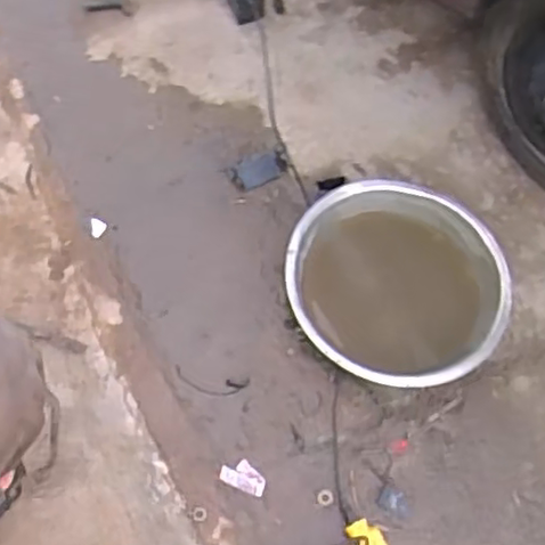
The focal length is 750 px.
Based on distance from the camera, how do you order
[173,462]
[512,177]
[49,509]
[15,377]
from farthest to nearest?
[512,177]
[173,462]
[49,509]
[15,377]

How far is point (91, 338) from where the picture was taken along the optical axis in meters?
1.284

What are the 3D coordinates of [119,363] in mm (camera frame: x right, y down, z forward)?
(-262, 155, 1273)

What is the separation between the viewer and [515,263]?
4.508 ft

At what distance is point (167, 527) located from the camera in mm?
1158

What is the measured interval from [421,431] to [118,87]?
2.889ft

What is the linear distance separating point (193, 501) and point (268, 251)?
1.507 feet

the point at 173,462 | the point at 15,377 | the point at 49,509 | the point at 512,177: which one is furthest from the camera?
the point at 512,177

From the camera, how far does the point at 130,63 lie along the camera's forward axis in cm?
150.5

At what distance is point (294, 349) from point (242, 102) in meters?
0.518

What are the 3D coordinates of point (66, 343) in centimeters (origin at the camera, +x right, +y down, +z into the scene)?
(-34.6, 12.0, 124.8)

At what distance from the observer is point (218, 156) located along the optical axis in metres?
1.446

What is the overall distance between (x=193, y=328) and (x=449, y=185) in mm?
567

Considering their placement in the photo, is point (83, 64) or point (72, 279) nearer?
point (72, 279)

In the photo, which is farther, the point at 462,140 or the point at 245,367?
the point at 462,140

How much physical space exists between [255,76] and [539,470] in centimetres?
89.6

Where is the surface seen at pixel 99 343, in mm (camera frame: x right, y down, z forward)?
(-298, 123, 1283)

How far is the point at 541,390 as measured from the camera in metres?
1.263

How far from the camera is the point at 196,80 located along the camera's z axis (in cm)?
148.5

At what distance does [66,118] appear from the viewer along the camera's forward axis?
1.469 m

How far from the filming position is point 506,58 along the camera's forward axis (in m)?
1.289

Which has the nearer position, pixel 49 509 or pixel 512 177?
pixel 49 509

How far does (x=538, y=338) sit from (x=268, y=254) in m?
0.492
